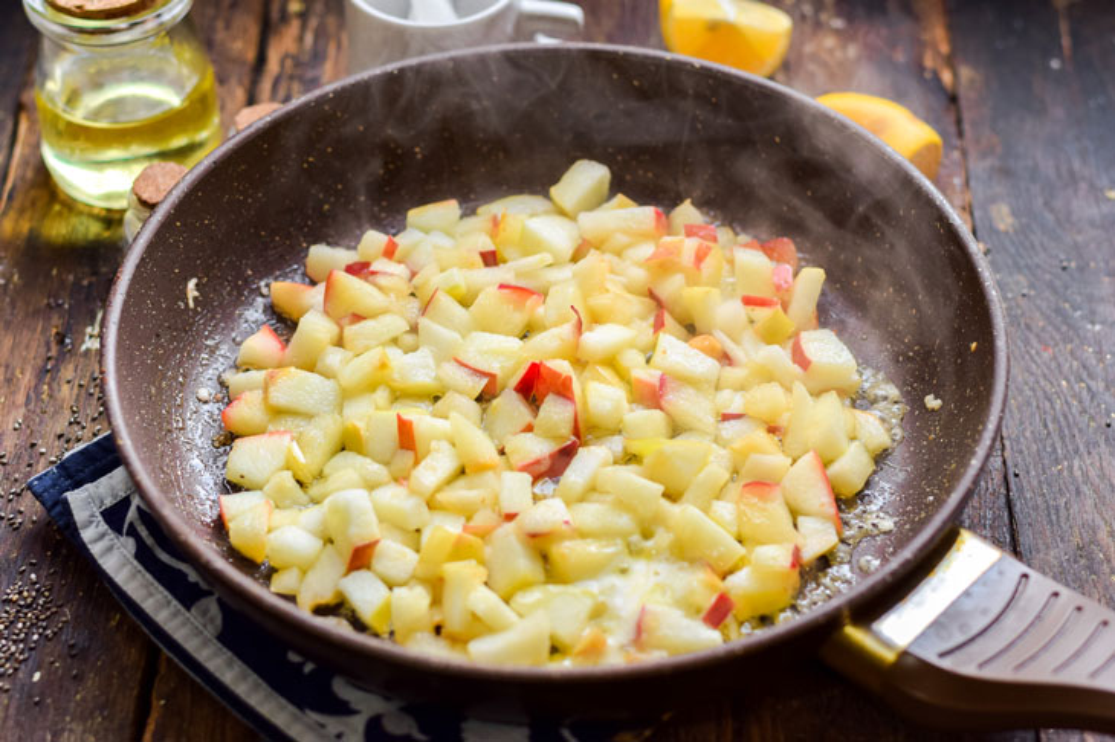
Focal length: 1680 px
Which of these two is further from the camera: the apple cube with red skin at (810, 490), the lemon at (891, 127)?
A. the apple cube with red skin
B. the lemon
B

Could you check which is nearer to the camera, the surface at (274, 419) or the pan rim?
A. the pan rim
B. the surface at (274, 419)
A

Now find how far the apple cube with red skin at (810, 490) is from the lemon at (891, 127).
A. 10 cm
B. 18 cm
B

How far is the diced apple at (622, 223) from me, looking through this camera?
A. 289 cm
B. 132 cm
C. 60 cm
C

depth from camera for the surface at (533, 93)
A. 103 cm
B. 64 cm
B

